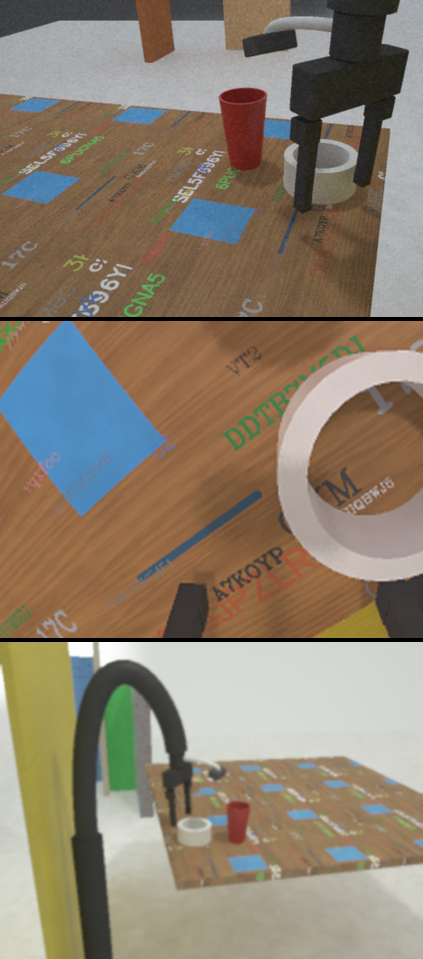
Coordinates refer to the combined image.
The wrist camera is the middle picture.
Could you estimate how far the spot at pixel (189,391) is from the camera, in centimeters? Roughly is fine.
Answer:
Approximately 19 cm
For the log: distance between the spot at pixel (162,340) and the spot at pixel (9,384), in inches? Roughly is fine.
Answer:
Approximately 4 in
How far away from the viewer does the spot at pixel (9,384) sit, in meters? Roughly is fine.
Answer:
Approximately 0.20 m
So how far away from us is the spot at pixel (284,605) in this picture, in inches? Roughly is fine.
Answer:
Approximately 9 in
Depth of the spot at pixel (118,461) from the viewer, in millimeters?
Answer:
Approximately 206 mm
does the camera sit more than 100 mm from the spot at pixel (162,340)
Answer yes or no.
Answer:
Yes
